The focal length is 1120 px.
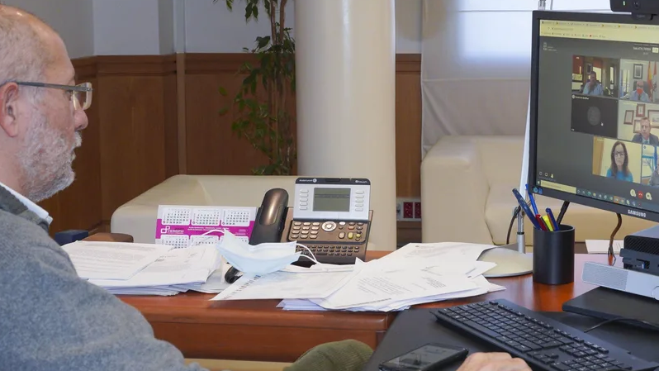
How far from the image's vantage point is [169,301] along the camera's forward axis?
205cm

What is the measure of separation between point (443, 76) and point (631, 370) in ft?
14.0

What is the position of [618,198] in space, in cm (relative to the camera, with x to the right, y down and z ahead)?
(52, 2, 197)

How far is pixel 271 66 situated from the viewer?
520cm

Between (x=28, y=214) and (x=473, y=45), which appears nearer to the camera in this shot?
(x=28, y=214)

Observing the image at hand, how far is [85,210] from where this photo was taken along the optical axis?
5.73m

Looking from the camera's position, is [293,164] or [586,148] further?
[293,164]

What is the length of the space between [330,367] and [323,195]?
669mm

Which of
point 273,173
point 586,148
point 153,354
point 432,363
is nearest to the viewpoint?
point 153,354

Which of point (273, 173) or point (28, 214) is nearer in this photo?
point (28, 214)

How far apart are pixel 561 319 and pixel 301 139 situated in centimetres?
216

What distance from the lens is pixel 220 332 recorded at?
1978 millimetres

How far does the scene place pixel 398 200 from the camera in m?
5.94

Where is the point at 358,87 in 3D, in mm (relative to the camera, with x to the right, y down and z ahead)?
(101, -329, 3756)

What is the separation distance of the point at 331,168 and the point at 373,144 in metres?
0.17

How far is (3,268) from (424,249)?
1157mm

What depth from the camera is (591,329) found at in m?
1.76

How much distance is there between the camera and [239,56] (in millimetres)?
6070

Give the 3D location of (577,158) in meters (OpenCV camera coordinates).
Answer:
(0.46, -0.05, 2.05)

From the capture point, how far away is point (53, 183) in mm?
1616

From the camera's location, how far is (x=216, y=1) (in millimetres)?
6079

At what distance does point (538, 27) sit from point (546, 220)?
37 cm

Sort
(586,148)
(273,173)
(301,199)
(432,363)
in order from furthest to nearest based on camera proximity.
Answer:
1. (273,173)
2. (301,199)
3. (586,148)
4. (432,363)
